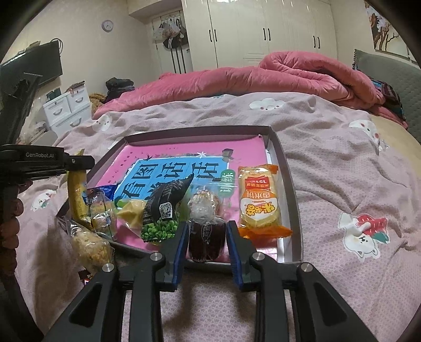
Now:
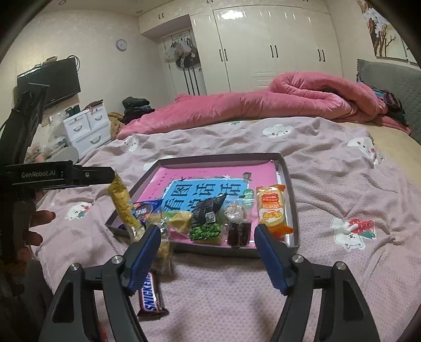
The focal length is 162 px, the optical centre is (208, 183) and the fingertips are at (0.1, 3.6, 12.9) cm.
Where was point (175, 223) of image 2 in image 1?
[124, 216]
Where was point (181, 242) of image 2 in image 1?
[127, 246]
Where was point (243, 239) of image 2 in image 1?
[211, 249]
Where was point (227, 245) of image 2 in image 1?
[189, 257]
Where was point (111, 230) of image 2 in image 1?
[62, 223]
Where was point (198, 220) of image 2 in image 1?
[150, 213]
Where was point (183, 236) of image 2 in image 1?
[135, 235]
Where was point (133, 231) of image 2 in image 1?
[71, 225]
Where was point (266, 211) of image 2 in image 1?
[251, 202]
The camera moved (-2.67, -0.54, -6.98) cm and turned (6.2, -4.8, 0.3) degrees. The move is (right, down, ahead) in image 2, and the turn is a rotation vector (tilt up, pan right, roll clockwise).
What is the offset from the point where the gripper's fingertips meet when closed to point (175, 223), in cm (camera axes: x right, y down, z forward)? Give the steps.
Match in image 1: (124, 216)
Lens distortion: too large to triangulate
Depth ≈ 21.9 cm
Right of the camera ≈ -4.7 cm
Down from the camera ≈ 5.6 cm
From the fingertips = (right, down, depth) - fingertips = (-4.7, 5.6, 21.9) - (0.1, 3.6, 12.9) = (-4.8, 2.0, 9.0) cm
Is that point where the fingertips would close? no
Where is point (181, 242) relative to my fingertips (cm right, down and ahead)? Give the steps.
Match in image 1: (127, 246)
Lens distortion: too large to triangulate
Depth ≈ 18.4 cm
Right of the camera ≈ -3.3 cm
Down from the camera ≈ 7.1 cm
From the fingertips = (right, down, depth) - fingertips = (-3.3, 7.1, 18.4) - (0.1, 3.6, 12.9) = (-3.4, 3.5, 5.5) cm
Is that point where the fingertips would close? no
